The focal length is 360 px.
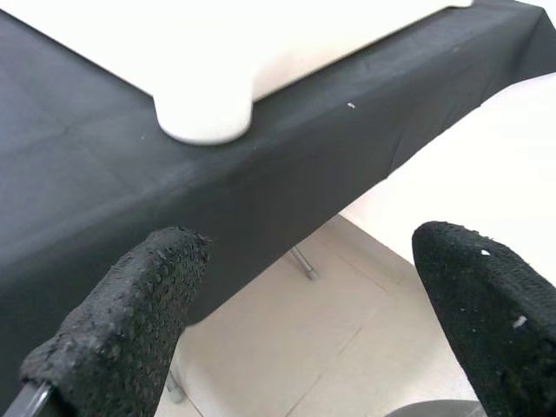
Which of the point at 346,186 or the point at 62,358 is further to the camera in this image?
the point at 346,186

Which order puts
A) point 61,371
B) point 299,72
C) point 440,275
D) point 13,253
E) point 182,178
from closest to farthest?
point 61,371, point 440,275, point 13,253, point 182,178, point 299,72

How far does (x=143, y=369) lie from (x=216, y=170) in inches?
5.65

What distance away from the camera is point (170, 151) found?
0.662 ft

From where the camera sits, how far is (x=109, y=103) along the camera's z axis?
228 millimetres

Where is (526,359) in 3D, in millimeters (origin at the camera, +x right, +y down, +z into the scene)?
(42, 26, 61)

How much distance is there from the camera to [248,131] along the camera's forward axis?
0.727 feet

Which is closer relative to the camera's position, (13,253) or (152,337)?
(152,337)

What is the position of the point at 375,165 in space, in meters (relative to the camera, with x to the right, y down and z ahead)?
(0.092, -0.042, 0.343)

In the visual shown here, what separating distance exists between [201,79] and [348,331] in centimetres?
86.8

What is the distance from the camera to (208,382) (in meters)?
0.811

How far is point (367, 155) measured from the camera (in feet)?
1.044

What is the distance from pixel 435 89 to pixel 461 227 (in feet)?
1.071

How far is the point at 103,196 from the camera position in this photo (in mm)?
173

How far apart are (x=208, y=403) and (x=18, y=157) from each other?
759 mm

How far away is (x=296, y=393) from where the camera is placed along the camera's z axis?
0.817 m

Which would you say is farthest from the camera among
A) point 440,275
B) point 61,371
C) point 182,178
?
point 182,178

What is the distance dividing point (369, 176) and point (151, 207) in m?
0.228

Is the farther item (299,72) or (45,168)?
(299,72)

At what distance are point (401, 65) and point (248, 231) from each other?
0.712 feet

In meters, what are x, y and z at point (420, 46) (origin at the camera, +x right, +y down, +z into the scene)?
(0.144, -0.168, 0.364)

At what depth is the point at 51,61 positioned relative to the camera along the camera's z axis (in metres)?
0.256

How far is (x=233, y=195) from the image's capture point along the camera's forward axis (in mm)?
213
